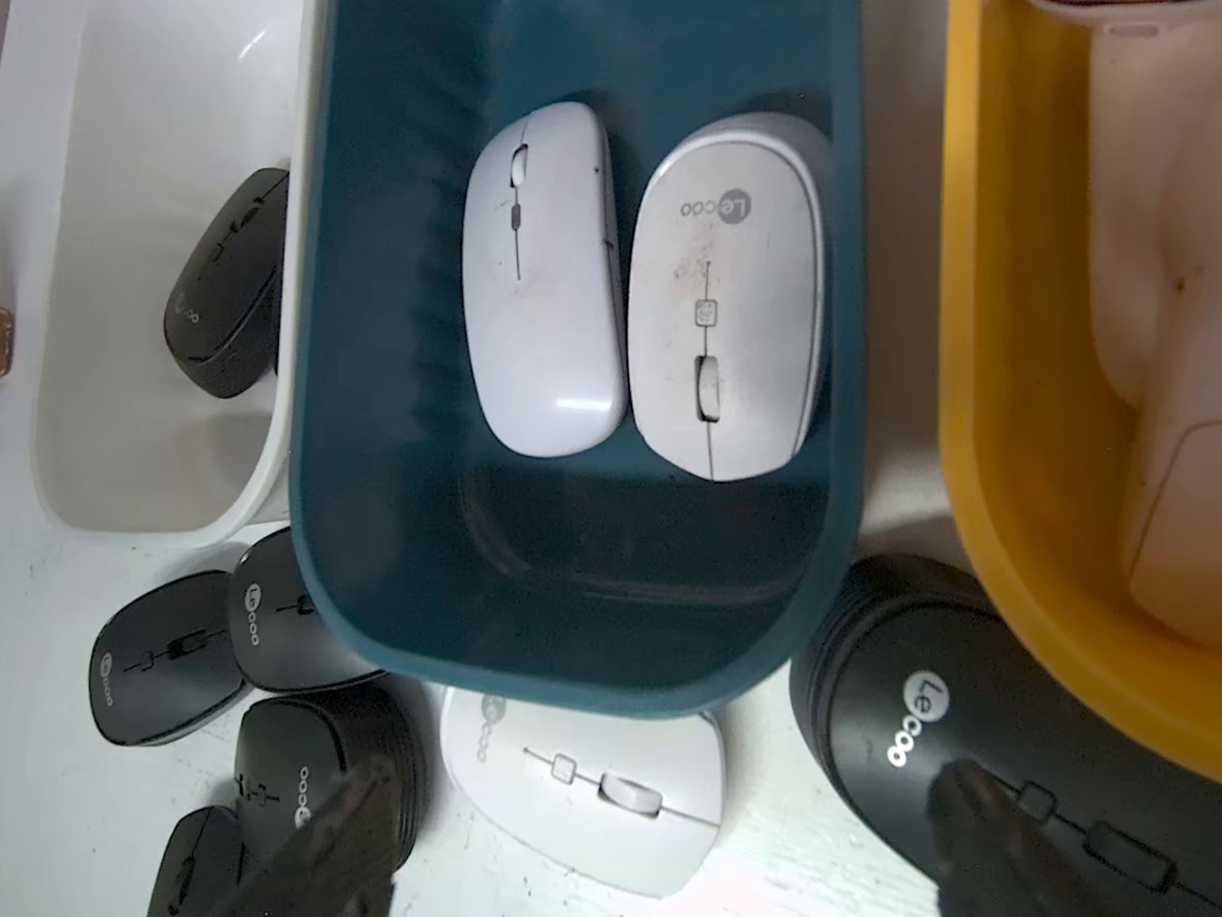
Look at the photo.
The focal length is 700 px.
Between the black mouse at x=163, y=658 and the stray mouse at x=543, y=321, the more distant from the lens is the black mouse.
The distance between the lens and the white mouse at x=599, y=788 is 19.2 centimetres.
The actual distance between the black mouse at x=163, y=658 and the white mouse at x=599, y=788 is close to 21.4 centimetres.
